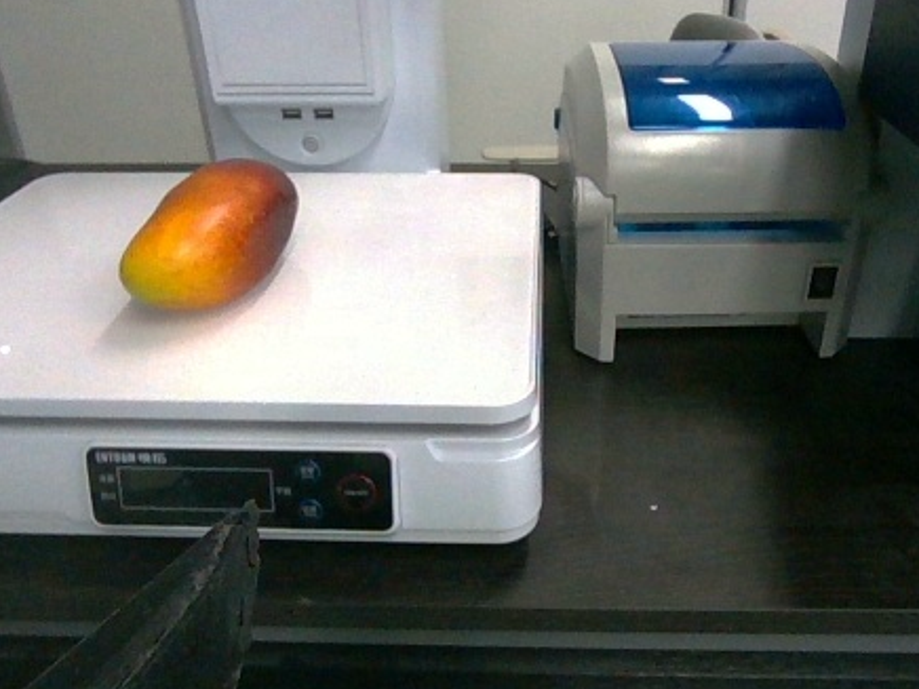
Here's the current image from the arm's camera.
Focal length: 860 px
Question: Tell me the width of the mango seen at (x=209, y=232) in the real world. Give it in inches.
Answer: Approx. 2.4 in.

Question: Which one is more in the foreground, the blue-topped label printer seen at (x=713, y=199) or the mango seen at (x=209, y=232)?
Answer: The mango.

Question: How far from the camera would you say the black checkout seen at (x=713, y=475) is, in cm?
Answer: Approx. 44.7 cm.

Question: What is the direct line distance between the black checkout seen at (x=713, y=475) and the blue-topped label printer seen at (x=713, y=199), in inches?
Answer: Approx. 6.2 in.

